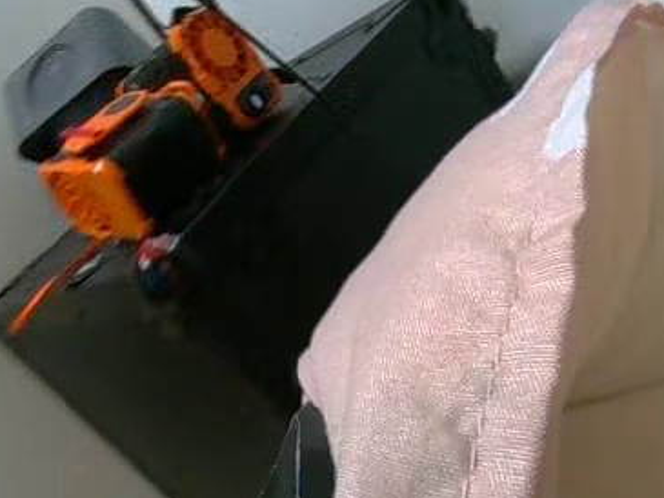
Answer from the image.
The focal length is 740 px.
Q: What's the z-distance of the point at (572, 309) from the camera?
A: It's roughly 6.7 centimetres from the lens.
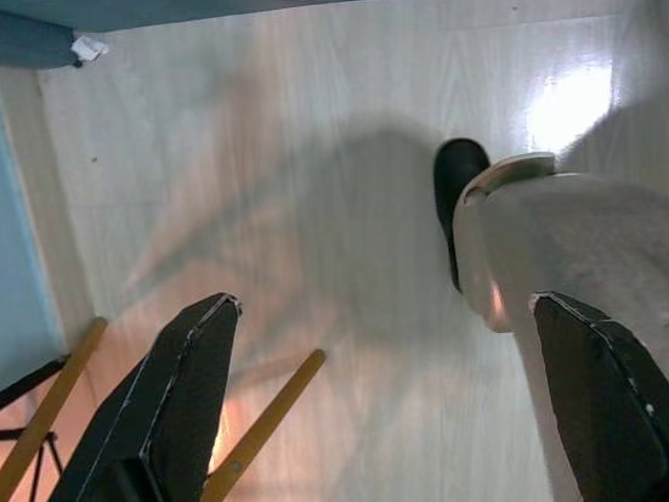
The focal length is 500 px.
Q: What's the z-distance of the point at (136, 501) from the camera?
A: It's roughly 6.9 centimetres from the lens.
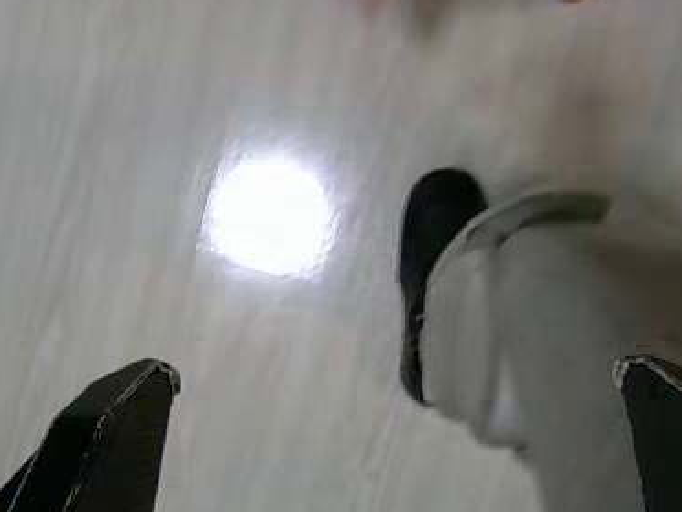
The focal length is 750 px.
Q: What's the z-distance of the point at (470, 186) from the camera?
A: It's roughly 63.0 centimetres from the lens.
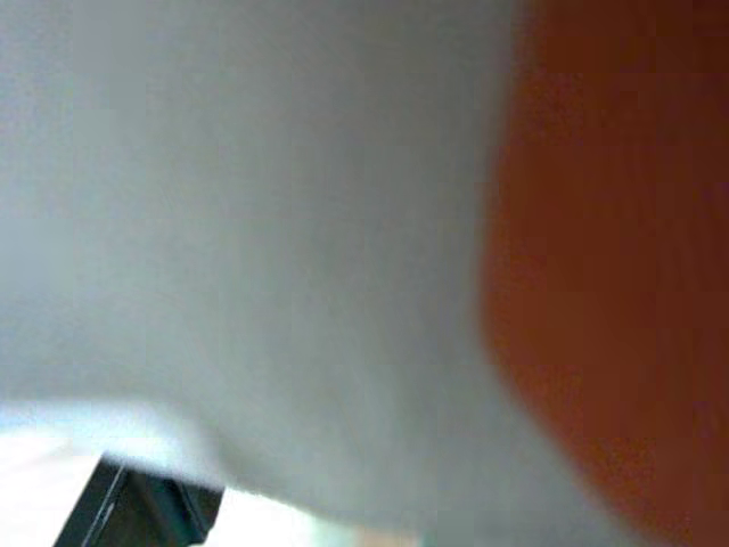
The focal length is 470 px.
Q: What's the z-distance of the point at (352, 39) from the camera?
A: It's roughly 7.9 centimetres from the lens.
